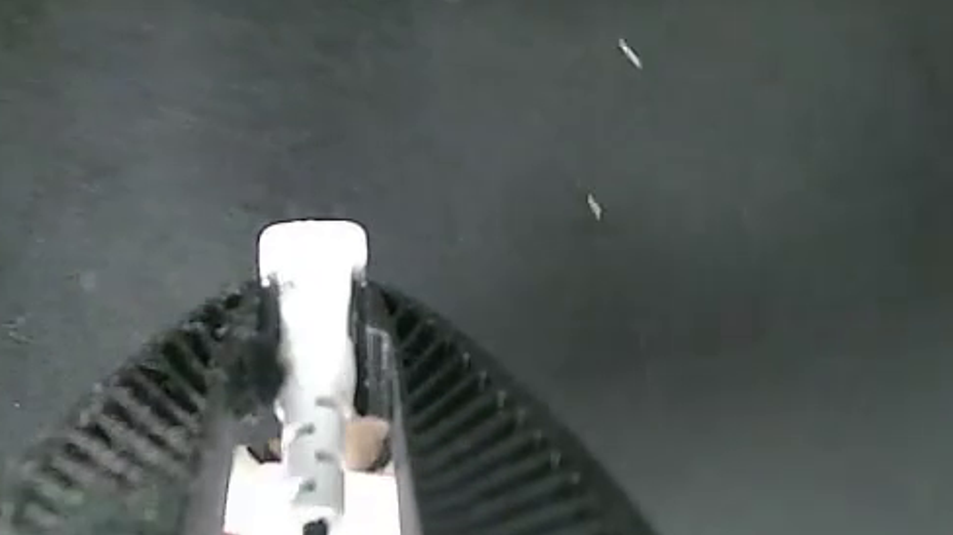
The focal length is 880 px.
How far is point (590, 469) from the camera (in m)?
0.092
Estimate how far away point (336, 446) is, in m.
0.122
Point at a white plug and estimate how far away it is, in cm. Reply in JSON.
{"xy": [313, 262], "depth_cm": 13.4}
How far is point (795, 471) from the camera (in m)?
0.240
